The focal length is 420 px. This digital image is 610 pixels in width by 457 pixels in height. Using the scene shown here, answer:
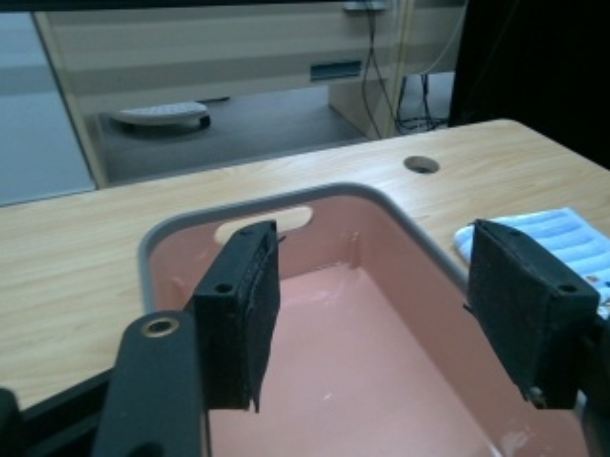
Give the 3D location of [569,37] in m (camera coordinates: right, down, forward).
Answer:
(0.790, -0.574, 1.178)

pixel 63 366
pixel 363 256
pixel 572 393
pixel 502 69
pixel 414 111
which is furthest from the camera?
pixel 414 111

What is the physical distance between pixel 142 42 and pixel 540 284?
1.420 meters

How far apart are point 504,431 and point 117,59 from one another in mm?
1374

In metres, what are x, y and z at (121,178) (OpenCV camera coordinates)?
(-0.687, -0.190, 1.598)

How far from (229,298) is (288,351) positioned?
26.5 cm

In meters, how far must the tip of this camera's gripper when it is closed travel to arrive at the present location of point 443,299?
0.197

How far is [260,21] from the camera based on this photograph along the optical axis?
1347 mm

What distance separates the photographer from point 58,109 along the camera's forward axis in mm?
1246

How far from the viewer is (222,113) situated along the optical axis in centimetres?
206.2

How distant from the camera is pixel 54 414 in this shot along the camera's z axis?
6.2cm

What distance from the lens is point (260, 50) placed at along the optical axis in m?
1.403

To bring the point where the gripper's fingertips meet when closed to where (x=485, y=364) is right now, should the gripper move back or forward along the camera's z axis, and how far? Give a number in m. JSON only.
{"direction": "forward", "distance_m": 0.146}

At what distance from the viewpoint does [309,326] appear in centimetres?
34.0

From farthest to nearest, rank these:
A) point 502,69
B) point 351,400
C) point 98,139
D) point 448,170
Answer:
1. point 98,139
2. point 502,69
3. point 448,170
4. point 351,400

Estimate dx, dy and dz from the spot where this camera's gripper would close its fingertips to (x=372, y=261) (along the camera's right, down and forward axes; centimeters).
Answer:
(4.4, 2.3, 25.8)

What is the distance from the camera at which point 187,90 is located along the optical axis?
55.22 inches

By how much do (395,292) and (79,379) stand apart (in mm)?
248

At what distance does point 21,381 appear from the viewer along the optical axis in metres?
0.307

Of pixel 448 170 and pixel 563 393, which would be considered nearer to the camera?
pixel 563 393

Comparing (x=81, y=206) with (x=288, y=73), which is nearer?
(x=81, y=206)

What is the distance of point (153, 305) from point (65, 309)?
16.1 centimetres

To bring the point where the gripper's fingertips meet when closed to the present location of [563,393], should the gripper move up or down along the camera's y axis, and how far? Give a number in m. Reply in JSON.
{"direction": "down", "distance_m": 0.022}

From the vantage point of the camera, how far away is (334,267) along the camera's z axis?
15.44 inches

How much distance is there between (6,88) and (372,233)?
1.242 m

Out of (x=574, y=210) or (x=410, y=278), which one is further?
(x=574, y=210)

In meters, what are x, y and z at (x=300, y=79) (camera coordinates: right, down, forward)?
(-0.015, -0.545, 1.510)
